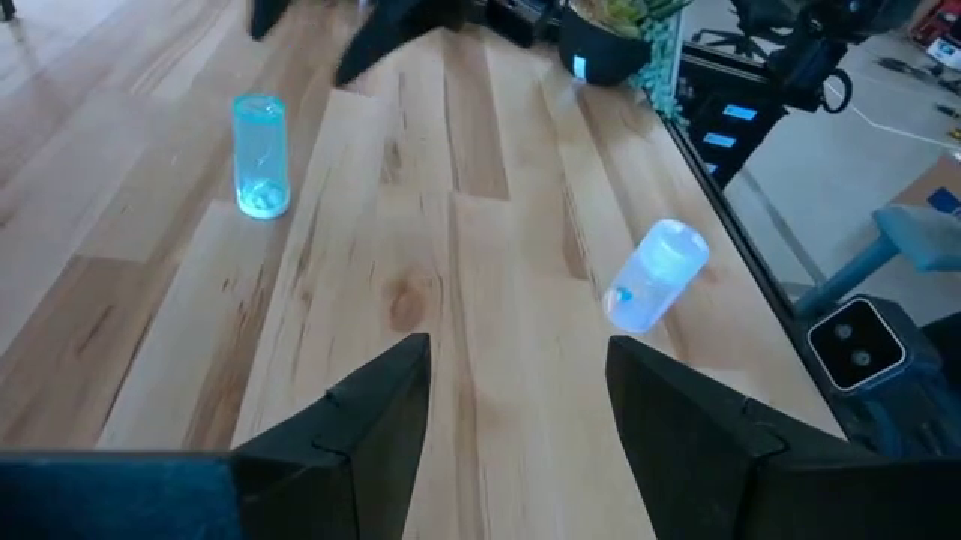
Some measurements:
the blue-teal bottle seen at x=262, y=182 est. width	2.5 cm
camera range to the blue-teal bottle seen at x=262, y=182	24.8 cm
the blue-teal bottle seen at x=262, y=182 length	6.4 cm
